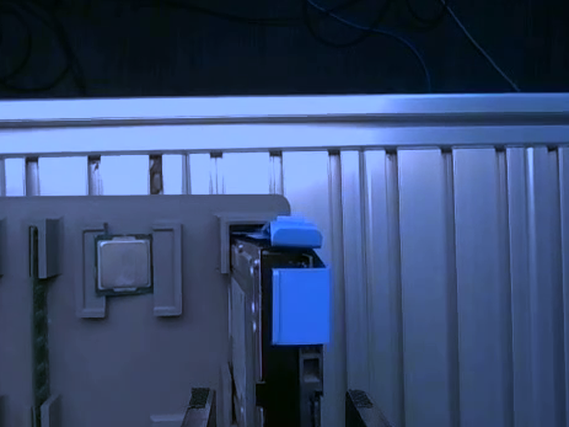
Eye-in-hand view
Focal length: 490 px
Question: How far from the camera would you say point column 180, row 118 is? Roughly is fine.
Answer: Around 32 cm

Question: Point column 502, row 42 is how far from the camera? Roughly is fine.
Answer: Around 125 cm

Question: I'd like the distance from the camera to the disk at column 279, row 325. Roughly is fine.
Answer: Around 16 cm

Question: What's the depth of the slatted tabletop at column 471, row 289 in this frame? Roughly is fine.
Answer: Around 35 cm

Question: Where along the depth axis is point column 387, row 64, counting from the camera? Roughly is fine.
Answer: Around 120 cm

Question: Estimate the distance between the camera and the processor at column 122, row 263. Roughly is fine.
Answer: Around 29 cm

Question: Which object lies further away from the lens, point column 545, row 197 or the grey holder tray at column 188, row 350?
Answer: Point column 545, row 197

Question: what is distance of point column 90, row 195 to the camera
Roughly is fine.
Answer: Around 31 cm

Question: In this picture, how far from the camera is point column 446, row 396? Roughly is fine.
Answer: Around 34 cm

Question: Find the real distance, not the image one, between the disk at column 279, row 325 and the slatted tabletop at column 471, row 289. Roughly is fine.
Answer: Around 23 cm

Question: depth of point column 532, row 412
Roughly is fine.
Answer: Around 35 cm

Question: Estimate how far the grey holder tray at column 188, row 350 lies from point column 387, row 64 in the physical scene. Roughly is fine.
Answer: Around 105 cm

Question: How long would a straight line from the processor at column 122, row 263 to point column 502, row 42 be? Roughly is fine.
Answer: Around 124 cm

